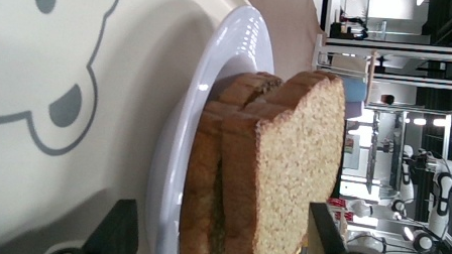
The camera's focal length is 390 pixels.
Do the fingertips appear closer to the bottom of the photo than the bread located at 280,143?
Yes.

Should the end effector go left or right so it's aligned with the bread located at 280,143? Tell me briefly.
My answer: right.

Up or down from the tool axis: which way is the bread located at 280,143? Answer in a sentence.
In the gripper's own frame, the vertical direction toward the bread located at 280,143 is up.

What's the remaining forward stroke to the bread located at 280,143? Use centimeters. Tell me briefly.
The bread located at 280,143: 4 cm.

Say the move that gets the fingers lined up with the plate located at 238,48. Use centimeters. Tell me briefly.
Just 0 cm to the right and 8 cm up.

